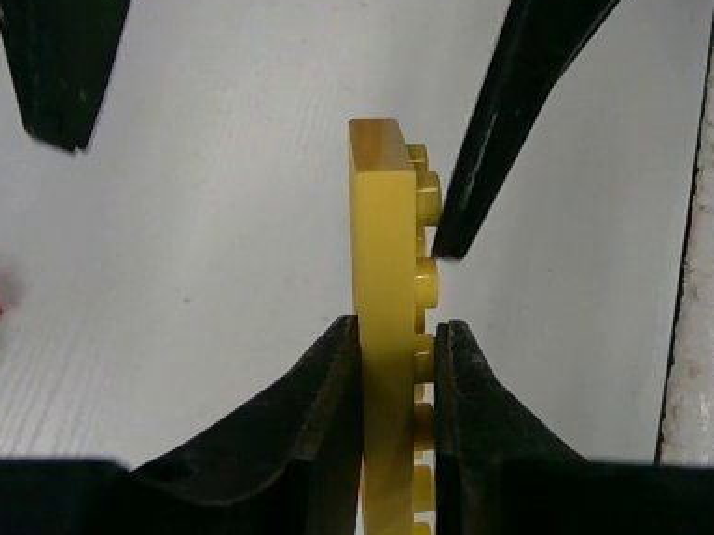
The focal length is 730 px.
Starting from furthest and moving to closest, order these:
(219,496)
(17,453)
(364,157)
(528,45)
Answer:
(17,453), (364,157), (528,45), (219,496)

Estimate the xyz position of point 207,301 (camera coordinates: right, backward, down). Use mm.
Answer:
(-73, -368, 16)

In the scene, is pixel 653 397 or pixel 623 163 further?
pixel 623 163

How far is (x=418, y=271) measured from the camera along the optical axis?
121 mm

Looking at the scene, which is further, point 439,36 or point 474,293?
point 439,36

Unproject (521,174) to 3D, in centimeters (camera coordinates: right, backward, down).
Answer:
(9.4, -40.9, -5.3)

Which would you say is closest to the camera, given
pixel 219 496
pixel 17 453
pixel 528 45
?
pixel 219 496

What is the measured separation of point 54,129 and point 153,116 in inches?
11.03

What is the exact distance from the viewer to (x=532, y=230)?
1.322 feet

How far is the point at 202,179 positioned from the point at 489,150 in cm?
29.3

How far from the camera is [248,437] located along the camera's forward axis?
0.289 ft

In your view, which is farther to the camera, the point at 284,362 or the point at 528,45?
the point at 284,362

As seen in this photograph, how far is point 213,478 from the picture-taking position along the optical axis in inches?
2.88

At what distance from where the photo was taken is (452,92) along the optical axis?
1.356 feet

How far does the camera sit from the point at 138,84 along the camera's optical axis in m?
0.386

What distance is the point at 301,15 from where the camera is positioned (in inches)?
16.11

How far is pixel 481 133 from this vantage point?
10.4 centimetres

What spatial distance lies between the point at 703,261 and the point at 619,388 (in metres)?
0.096

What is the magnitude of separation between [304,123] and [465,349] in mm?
290

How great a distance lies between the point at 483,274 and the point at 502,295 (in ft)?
0.049

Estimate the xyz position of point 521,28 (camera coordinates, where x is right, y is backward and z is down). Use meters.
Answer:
(0.021, -0.093, -0.031)

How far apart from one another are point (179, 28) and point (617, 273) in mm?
277

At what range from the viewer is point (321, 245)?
0.383 m
